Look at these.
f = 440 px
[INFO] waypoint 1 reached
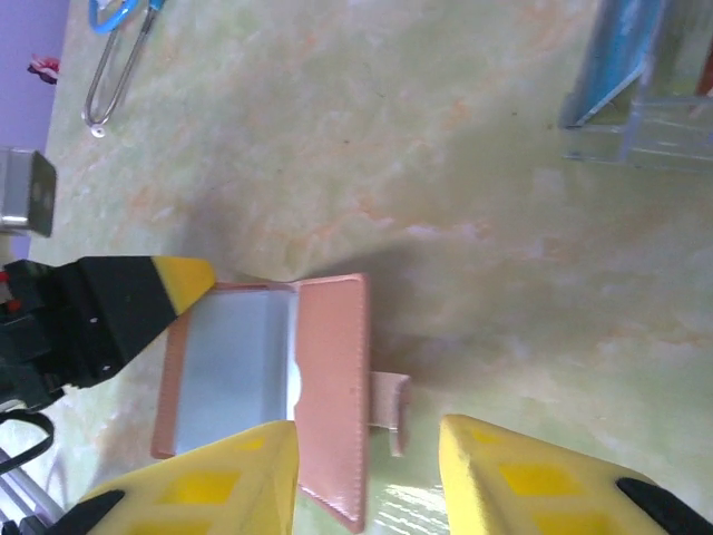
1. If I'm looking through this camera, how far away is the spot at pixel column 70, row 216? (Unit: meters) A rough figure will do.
0.46 m.
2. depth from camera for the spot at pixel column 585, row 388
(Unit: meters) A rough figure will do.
0.16 m.
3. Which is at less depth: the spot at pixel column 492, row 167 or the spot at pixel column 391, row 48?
The spot at pixel column 492, row 167.
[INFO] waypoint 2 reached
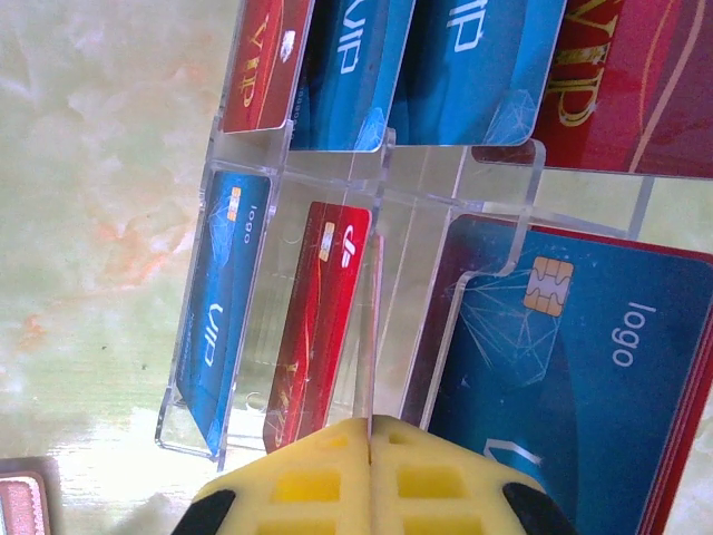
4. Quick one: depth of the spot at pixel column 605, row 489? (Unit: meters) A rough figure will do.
0.07 m.
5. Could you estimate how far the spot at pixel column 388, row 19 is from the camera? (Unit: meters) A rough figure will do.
0.11 m.
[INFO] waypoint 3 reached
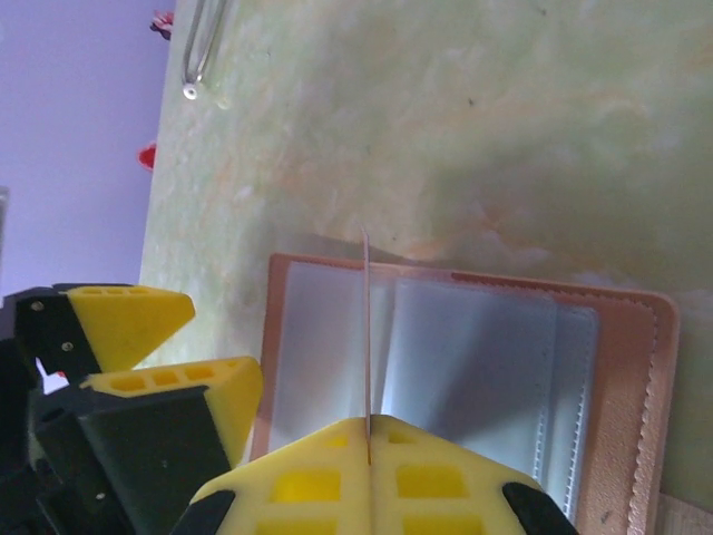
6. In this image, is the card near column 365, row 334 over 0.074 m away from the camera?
Yes.
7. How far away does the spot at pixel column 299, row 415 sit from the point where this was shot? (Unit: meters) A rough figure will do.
0.21 m.
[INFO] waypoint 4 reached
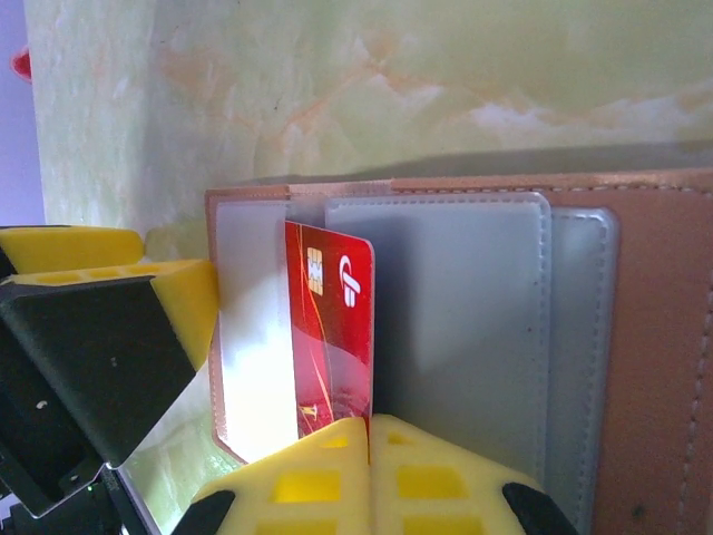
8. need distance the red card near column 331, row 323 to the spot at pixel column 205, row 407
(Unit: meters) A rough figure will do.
0.12 m.
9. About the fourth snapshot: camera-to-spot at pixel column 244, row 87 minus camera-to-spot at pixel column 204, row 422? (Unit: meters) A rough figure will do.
-0.06 m.
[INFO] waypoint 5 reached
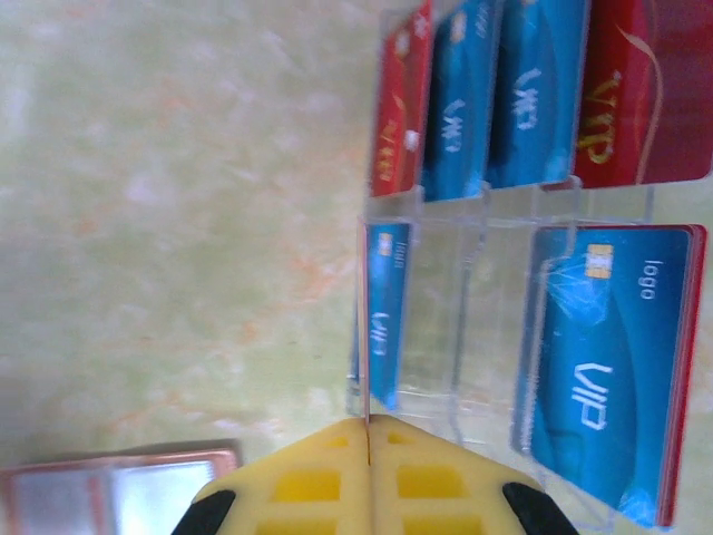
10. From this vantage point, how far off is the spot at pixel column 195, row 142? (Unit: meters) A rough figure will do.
0.25 m.
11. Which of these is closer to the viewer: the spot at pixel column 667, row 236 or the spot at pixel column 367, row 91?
The spot at pixel column 667, row 236.
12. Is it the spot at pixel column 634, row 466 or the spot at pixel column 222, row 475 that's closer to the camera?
The spot at pixel column 634, row 466.
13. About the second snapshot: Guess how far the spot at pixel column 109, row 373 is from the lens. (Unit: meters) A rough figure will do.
0.17 m.
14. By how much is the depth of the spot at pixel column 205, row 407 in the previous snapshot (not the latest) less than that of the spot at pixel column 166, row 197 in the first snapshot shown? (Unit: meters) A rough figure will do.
0.15 m.
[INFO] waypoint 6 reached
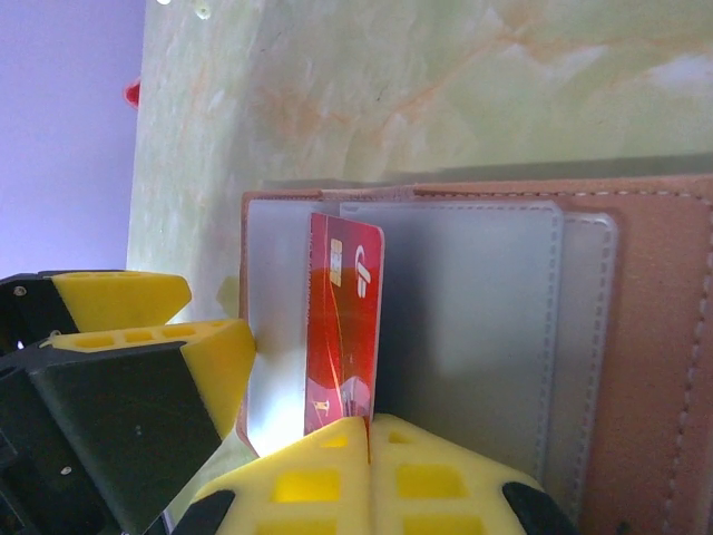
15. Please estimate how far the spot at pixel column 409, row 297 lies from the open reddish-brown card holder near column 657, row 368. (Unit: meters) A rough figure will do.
0.05 m.
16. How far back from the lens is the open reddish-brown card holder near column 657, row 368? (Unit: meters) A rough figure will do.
0.06 m.
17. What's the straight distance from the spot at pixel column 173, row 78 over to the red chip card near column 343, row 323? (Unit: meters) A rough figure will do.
0.32 m.
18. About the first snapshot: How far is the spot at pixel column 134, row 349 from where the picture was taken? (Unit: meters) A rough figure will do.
0.22 m.
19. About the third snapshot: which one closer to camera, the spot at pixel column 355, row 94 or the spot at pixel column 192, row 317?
The spot at pixel column 355, row 94.
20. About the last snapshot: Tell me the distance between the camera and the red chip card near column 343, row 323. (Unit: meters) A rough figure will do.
0.10 m.
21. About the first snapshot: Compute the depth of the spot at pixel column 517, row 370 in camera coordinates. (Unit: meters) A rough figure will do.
0.17 m.
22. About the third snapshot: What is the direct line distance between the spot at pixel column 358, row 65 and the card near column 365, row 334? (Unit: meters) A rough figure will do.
0.12 m.
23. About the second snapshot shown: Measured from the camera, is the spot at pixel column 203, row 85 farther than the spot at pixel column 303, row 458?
Yes.
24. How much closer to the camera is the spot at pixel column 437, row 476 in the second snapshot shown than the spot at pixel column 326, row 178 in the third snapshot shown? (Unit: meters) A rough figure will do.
0.13 m.
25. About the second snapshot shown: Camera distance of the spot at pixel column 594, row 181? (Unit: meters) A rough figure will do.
0.18 m.
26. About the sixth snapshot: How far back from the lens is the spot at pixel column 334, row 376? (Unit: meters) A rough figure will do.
0.11 m.
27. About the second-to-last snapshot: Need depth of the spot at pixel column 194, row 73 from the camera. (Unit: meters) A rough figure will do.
0.25 m.
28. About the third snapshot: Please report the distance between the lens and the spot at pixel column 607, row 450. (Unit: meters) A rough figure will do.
0.10 m.
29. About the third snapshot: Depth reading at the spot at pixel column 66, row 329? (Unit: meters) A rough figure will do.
0.22 m.
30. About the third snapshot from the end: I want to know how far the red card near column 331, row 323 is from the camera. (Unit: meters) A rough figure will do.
0.11 m.
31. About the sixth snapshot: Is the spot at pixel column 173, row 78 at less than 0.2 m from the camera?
No.
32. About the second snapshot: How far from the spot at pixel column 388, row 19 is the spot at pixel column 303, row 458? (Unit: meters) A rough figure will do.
0.10 m.
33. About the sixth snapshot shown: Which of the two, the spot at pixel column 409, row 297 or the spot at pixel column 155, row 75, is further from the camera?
The spot at pixel column 155, row 75.
